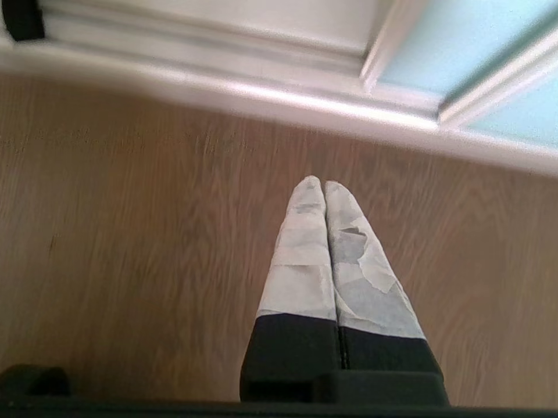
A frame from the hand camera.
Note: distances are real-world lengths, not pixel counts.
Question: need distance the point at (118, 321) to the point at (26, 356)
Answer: Close to 15.6 cm.

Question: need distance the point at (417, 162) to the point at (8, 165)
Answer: Close to 67.6 cm.

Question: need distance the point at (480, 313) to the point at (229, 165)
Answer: Close to 48.7 cm.

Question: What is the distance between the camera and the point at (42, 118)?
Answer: The point at (42, 118) sits about 62.0 cm away.

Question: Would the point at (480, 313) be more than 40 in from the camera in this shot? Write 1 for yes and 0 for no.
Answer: 0

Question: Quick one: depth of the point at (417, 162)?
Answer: The point at (417, 162) sits about 62.0 cm away.

